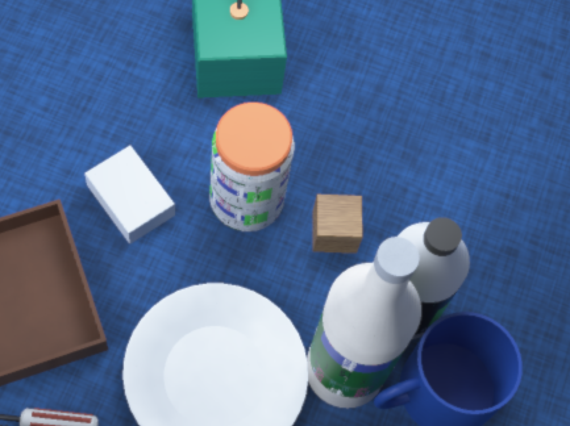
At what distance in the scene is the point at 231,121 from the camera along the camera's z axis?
1.030 m

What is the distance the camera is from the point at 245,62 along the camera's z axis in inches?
44.86

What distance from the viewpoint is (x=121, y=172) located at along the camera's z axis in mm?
1126

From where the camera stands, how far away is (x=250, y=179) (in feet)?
3.376

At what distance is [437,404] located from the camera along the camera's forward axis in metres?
1.005

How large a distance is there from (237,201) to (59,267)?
191 mm

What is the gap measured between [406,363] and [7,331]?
0.380m

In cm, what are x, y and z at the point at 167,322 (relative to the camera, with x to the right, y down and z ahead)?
(-11.2, 10.5, 108.8)

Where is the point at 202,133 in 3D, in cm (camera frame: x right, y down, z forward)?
(-8.7, -8.3, 118.4)

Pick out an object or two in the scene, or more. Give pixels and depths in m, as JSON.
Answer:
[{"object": "screwdriver", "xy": [53, 422], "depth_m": 1.034}, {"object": "mug", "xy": [458, 375], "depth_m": 1.100}, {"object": "plate", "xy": [215, 371], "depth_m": 1.082}]

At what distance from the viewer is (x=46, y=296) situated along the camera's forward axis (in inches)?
43.26

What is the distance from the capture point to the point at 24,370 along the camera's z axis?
1.047m

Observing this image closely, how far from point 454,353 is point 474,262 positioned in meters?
0.099

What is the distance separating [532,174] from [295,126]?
0.250 m

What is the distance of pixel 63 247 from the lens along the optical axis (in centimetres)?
112.0
